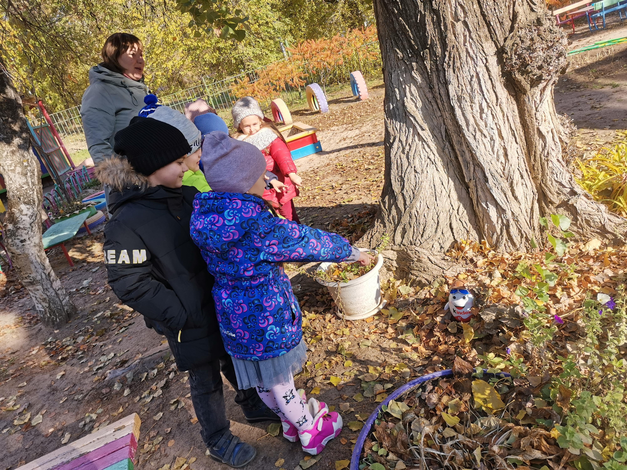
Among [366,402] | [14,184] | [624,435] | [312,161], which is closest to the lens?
[624,435]

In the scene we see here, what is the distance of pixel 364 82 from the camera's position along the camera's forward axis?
12664mm

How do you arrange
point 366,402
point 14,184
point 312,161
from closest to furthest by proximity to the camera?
point 366,402, point 14,184, point 312,161

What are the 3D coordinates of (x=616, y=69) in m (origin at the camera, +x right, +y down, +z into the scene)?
(5.73, -3.13, 7.66)

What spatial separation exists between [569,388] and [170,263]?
6.07 feet

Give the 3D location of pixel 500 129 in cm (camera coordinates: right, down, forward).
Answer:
(130, -73, 283)

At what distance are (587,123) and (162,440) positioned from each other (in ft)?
20.5

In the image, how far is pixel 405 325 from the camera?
2.89 metres

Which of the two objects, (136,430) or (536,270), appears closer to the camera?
(136,430)

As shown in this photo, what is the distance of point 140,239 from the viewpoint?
179 centimetres

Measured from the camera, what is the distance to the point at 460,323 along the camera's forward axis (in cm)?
261

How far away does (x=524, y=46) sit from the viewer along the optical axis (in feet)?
8.52

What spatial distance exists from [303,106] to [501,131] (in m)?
12.9

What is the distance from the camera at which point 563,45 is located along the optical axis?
102 inches

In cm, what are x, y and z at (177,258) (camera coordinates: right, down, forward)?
(-63, 11, 190)

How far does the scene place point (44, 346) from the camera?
454cm

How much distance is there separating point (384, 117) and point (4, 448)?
4004 millimetres

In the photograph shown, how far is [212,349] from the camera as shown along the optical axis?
2.02m

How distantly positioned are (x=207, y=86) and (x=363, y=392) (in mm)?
17156

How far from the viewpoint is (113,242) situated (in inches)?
68.2

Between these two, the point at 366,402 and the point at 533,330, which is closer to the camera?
the point at 533,330

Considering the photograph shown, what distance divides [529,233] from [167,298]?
8.34 feet

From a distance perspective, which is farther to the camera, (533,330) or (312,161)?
(312,161)
